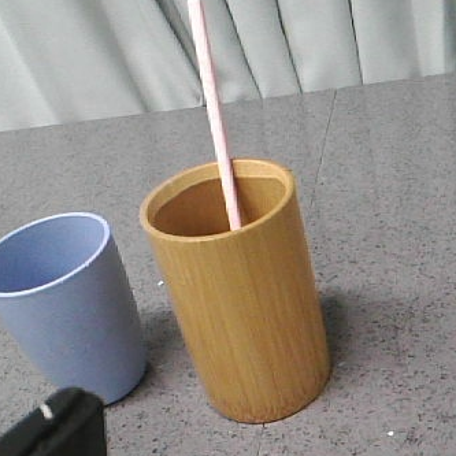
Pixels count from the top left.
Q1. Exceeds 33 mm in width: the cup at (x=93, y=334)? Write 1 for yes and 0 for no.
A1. 1

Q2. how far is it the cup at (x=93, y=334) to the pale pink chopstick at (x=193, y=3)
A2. around 190 mm

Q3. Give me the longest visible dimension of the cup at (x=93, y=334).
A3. around 119 mm

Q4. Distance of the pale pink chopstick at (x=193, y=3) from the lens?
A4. around 361 mm

